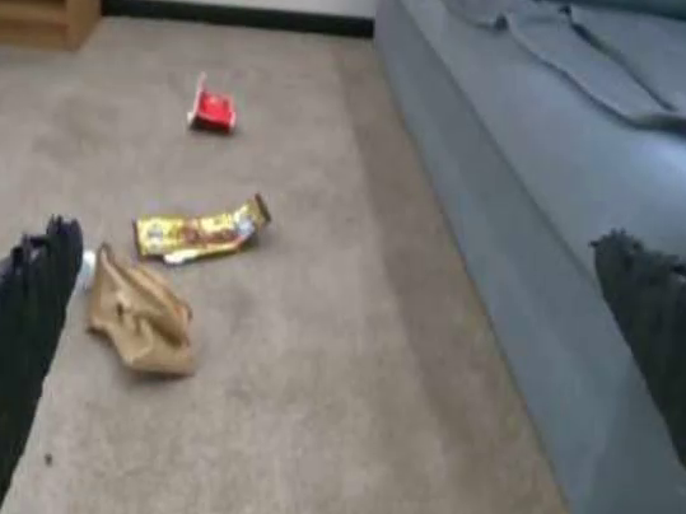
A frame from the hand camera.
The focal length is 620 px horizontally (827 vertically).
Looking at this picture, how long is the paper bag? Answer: roughly 6.5 inches
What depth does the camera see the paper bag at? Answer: roughly 27.9 inches
